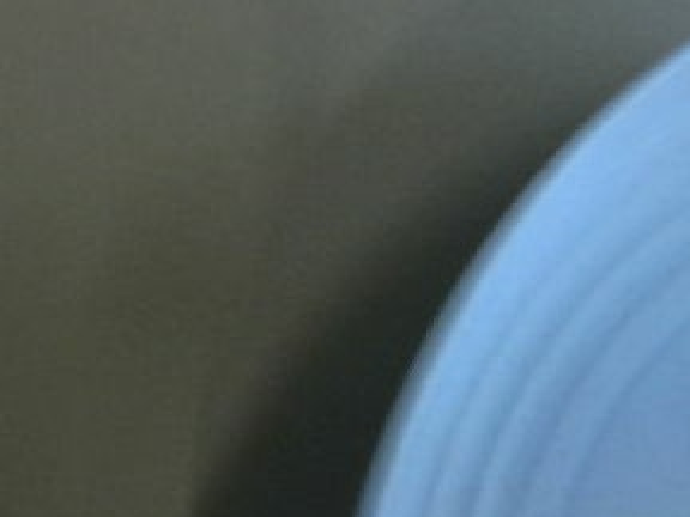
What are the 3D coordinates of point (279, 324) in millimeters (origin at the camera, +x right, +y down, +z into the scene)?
(-10, 10, 166)

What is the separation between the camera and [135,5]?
0.519 ft

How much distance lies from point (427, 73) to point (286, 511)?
0.07m

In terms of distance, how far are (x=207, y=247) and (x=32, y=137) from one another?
3.0 cm

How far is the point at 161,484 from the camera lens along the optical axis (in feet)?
0.53

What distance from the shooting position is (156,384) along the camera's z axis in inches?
6.30

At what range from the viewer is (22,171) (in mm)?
153

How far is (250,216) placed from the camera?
16.5cm

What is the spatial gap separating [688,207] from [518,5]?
4.3 cm

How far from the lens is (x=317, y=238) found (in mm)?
169

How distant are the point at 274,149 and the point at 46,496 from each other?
0.06m

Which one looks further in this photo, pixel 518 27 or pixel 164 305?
pixel 518 27

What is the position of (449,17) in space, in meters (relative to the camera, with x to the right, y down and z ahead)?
(0.016, -0.038, 0.176)

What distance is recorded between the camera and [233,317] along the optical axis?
16.4 centimetres

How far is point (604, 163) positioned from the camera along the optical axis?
17.2cm

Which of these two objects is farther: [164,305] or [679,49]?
[679,49]

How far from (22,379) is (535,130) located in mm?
89

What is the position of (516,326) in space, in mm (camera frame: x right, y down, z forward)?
(26, 10, 172)

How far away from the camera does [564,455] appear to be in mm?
179

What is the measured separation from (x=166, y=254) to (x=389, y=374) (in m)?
0.04

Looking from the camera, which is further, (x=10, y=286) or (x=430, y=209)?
(x=430, y=209)
